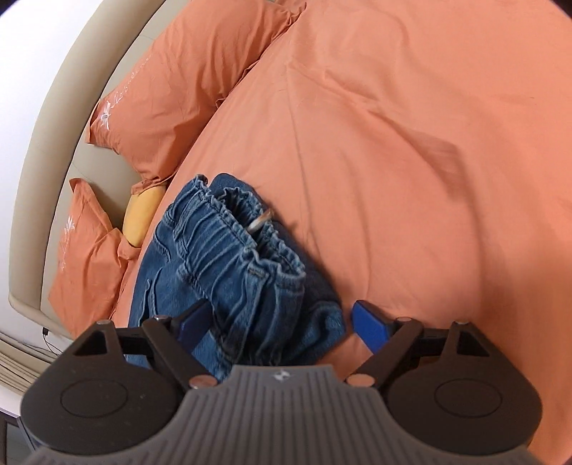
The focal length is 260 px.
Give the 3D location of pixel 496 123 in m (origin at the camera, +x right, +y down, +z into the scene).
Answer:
(0.140, -0.078, 0.122)

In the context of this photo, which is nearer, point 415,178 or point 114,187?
point 415,178

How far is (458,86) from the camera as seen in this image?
0.478 feet

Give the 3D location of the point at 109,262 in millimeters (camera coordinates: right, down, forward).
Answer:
(-530, 63, 697)

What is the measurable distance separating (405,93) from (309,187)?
0.390ft

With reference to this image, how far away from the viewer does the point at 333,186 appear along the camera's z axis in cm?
21.0

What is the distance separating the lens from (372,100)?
0.20 m

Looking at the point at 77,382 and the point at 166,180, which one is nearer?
the point at 77,382

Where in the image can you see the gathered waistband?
(243, 235)

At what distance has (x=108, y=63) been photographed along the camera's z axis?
0.64m

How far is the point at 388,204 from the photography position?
16.9cm

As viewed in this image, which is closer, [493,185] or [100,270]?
[493,185]

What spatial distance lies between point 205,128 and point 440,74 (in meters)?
0.59

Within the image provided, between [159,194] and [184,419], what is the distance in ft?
2.42

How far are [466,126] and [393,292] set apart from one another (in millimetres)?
123

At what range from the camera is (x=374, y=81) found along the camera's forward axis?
21.0cm

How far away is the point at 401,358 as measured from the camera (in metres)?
0.07

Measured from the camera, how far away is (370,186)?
18.4 centimetres
